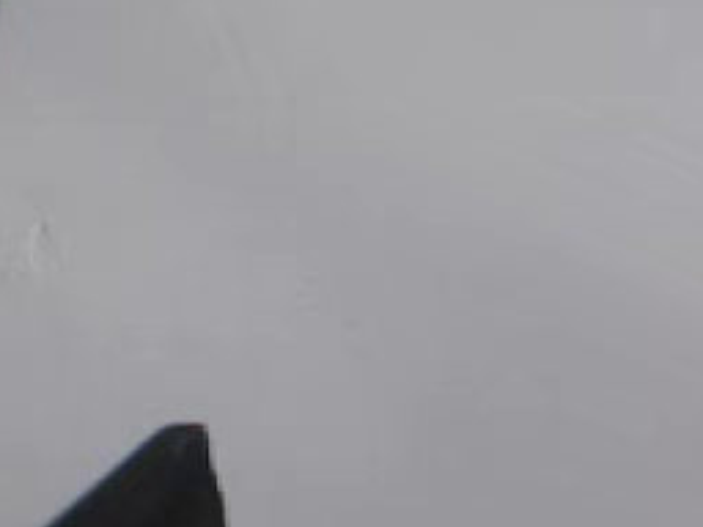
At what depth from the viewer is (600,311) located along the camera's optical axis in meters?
0.414

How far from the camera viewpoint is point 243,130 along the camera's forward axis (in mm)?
429

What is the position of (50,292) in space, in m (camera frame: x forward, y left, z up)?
(0.429, 0.089, -0.008)

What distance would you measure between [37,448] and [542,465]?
150mm

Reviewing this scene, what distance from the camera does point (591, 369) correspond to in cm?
41.3

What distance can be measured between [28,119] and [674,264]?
204 millimetres

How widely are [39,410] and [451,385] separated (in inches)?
4.79

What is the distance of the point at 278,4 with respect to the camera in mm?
431

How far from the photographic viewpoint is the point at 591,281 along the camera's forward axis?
1.362 ft

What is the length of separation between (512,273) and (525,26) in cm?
8.0

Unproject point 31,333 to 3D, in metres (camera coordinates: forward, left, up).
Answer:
(0.428, 0.094, -0.020)

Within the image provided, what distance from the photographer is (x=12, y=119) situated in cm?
43.5

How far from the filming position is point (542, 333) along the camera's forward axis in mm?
415

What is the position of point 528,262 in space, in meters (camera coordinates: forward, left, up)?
(0.417, -0.055, 0.000)

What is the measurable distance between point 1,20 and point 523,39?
0.161 m

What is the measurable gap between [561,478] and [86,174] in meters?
0.173

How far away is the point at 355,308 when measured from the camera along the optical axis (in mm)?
421

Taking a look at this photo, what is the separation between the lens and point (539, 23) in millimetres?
424
